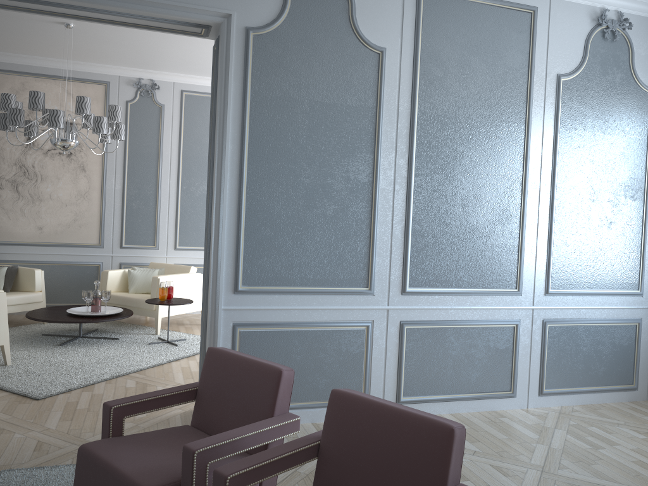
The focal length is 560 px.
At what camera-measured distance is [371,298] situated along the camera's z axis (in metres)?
3.30

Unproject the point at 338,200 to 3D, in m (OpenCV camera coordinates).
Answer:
(0.09, -0.19, 3.22)

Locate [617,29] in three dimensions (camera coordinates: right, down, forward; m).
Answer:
(1.97, -1.37, 3.77)

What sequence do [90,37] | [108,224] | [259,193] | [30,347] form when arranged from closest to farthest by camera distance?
[259,193]
[30,347]
[90,37]
[108,224]

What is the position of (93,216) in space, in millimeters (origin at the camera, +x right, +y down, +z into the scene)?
(-2543, -189, 6203)

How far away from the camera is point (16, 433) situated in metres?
2.87

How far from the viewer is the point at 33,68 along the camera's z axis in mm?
5972

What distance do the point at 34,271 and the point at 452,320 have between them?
410 cm

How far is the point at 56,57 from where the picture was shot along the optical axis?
5.93m

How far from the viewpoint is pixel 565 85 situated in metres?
3.66

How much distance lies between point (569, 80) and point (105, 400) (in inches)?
141

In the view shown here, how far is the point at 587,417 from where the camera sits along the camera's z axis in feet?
11.6

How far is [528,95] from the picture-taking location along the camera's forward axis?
141 inches

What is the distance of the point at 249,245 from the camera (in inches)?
121

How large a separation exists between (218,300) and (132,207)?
372 centimetres

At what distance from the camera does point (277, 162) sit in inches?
122

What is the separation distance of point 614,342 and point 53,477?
11.4ft

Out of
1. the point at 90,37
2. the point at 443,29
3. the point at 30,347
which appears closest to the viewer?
the point at 443,29

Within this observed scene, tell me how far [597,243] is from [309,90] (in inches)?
86.9

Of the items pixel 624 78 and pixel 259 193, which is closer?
pixel 259 193

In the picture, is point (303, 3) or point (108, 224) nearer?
point (303, 3)

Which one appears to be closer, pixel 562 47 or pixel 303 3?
pixel 303 3

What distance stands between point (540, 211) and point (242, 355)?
92.4 inches
